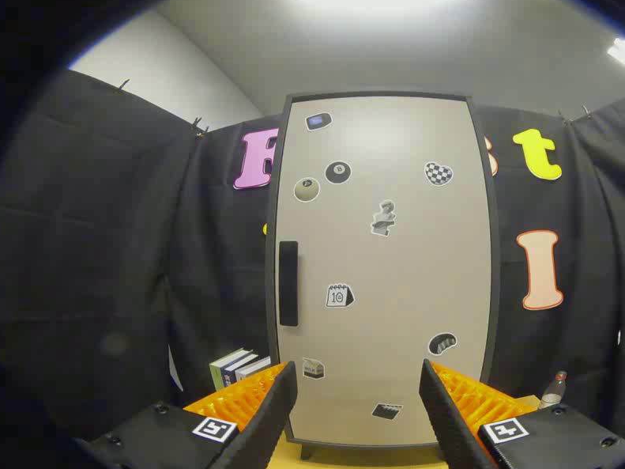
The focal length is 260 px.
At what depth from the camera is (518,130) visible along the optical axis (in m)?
0.68

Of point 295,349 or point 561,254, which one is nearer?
point 295,349

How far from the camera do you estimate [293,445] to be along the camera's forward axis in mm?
424

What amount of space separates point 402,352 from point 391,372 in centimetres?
4.7

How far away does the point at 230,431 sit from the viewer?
58 millimetres

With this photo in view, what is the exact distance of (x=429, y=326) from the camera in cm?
34.8

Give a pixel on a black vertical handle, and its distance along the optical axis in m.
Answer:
[288,283], 0.400 m

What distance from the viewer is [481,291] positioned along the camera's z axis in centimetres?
32.9

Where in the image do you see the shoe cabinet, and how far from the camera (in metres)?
[383,270], 0.379 metres

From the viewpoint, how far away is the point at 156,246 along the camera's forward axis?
1.01 metres

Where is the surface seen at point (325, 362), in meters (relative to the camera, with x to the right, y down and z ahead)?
(0.012, 0.244, 0.385)

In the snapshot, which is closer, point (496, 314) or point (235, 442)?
point (235, 442)

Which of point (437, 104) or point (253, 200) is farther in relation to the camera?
point (253, 200)

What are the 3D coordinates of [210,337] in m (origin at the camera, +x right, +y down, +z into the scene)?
(-0.436, 0.451, 0.920)

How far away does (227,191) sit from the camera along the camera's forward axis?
1.11 metres

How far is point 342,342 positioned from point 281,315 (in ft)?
0.36

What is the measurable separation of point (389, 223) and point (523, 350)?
0.74m

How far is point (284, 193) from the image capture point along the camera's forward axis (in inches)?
17.30

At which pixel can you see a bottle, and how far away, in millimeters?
[552,390], 329 millimeters

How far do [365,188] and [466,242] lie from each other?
188 millimetres
